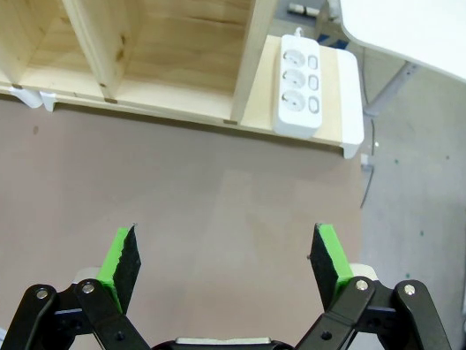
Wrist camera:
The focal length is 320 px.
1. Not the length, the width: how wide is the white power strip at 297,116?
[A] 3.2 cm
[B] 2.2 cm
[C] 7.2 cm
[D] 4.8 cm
C
